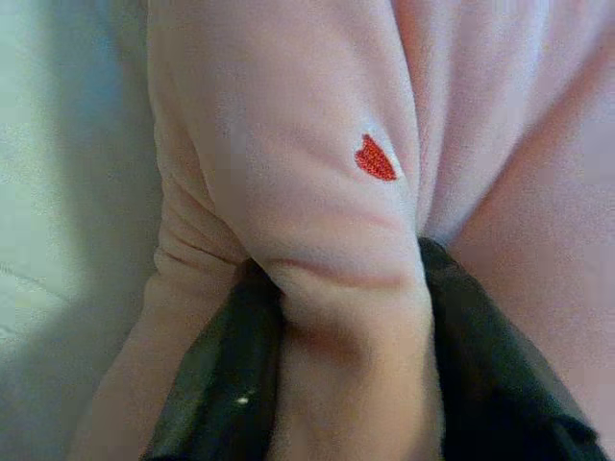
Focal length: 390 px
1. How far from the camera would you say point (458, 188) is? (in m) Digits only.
0.086
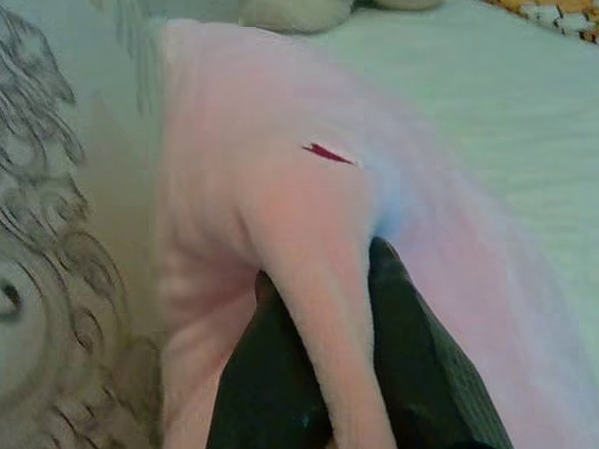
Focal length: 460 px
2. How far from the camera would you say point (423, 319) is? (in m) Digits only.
0.065
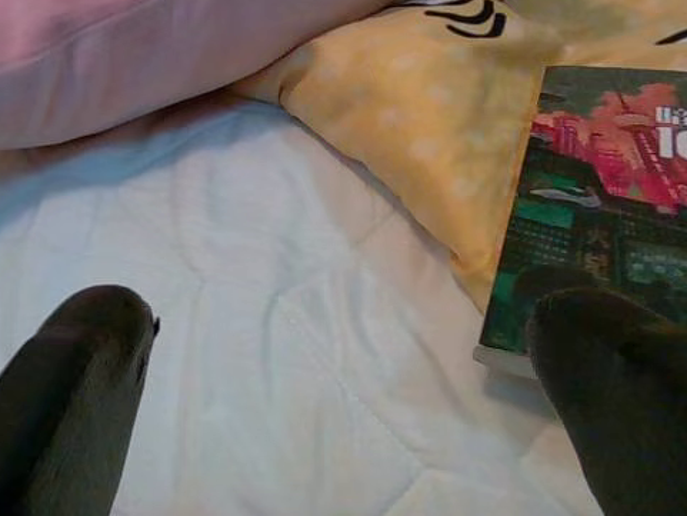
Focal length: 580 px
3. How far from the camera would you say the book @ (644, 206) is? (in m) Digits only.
0.240
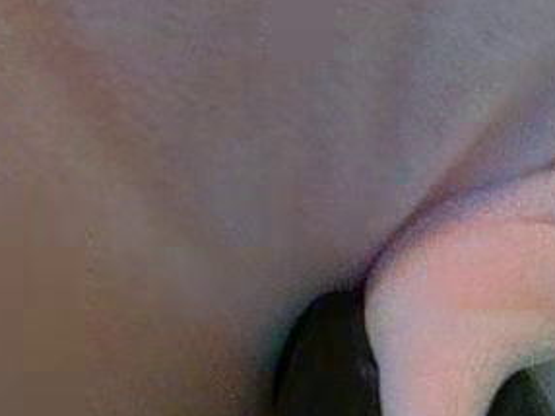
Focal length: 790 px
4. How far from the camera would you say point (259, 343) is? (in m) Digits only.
0.080
